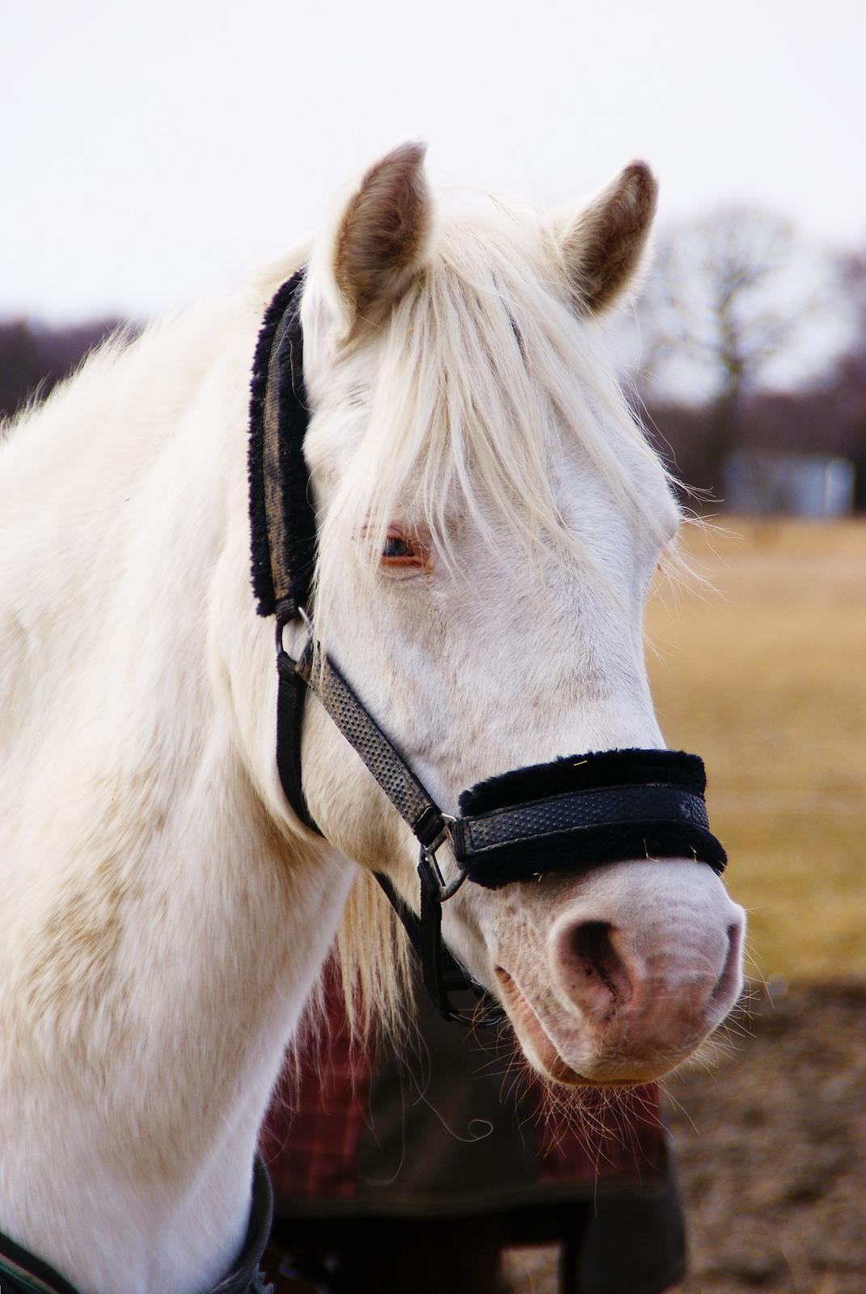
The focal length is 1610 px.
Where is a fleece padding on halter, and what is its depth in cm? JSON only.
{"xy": [281, 461], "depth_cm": 103.4}
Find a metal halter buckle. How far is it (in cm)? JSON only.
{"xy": [434, 869], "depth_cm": 98.3}
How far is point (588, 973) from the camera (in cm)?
92.8
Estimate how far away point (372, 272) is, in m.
1.036
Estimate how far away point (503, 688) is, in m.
0.953
